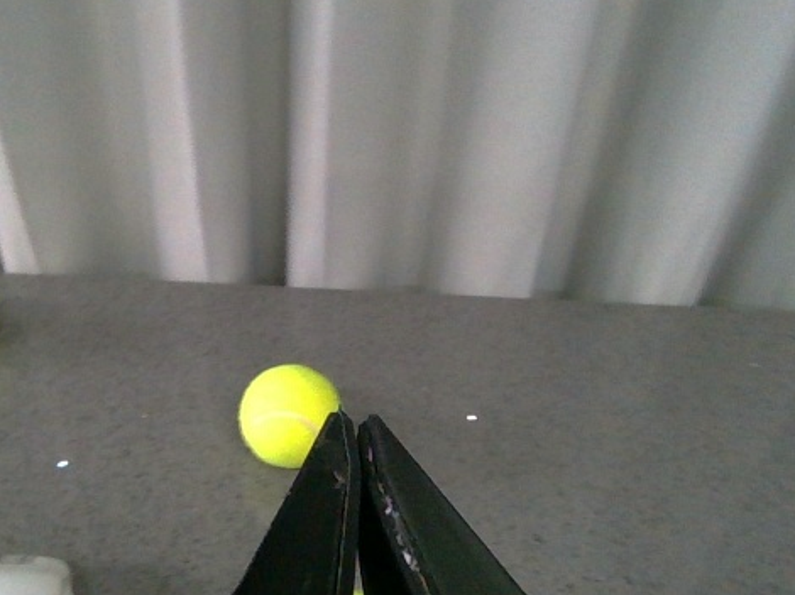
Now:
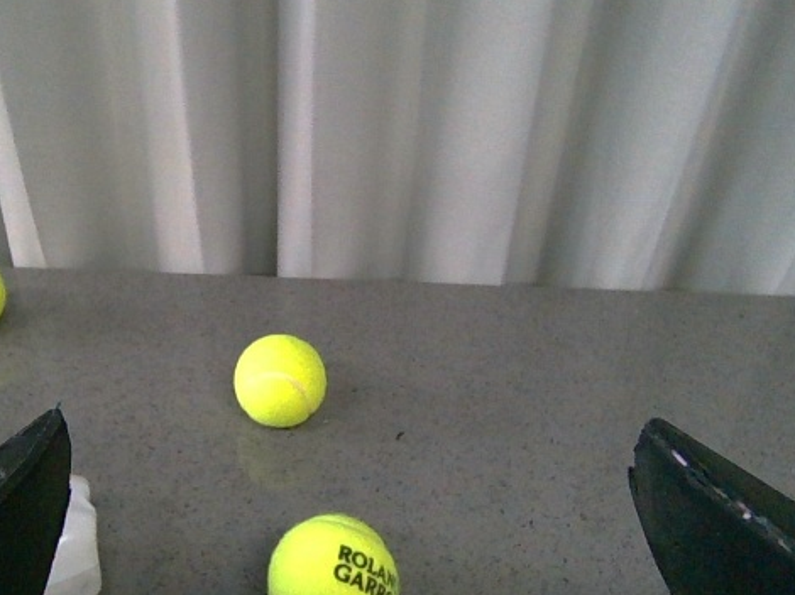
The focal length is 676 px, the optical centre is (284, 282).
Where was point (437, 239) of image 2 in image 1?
[460, 248]
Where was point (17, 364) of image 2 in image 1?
[4, 387]
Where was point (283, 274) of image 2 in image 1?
[293, 284]
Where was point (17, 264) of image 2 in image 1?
[8, 270]
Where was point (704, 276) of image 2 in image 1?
[748, 290]
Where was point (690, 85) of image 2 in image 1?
[749, 86]
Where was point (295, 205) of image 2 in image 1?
[307, 211]
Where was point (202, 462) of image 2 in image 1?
[203, 507]
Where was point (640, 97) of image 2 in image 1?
[690, 98]
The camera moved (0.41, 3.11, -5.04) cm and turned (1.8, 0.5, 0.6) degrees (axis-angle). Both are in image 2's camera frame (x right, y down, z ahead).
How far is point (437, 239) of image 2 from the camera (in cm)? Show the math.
Same point in image 1: (460, 248)
Lens distortion: small
Corrected for the turn = (460, 248) rotated by (-1.8, -0.5, -0.6) degrees = (453, 268)
Disparity in y = 268 − 239 = 29 px
Pixels from centre = 268 − 282 = -14 px
Depth = (focal length × move down − pixels from centre × move ahead) ÷ disparity = (676 × 3.11 − (-14) × (-5.04)) ÷ 29 = (2102.36 − 70.56) ÷ 29 = 2031.8 ÷ 29 = 70.1 cm
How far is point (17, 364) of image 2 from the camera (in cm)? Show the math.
Same point in image 1: (4, 387)
Lens distortion: small
Corrected for the turn = (4, 387) rotated by (-1.8, -0.5, -0.6) degrees = (-3, 412)
Disparity in y = 412 − 364 = 48 px
Pixels from centre = 412 − 282 = 130 px
Depth = (focal length × move down − pixels from centre × move ahead) ÷ disparity = (676 × 3.11 − 130 × (-5.04)) ÷ 48 = (2102.36 − (-655.2)) ÷ 48 = 2757.56 ÷ 48 = 57.4 cm
